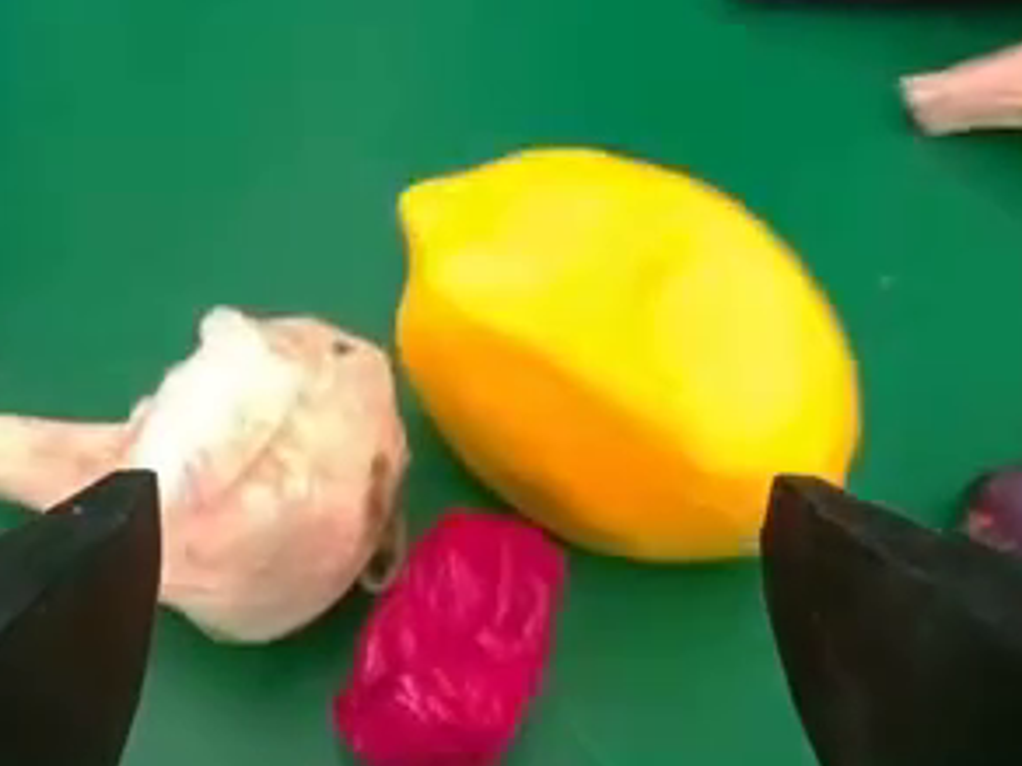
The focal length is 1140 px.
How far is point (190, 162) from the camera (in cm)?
22.3
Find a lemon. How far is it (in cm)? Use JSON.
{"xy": [628, 351], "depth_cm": 14.2}
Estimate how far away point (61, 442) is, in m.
0.17
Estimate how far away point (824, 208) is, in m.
0.21
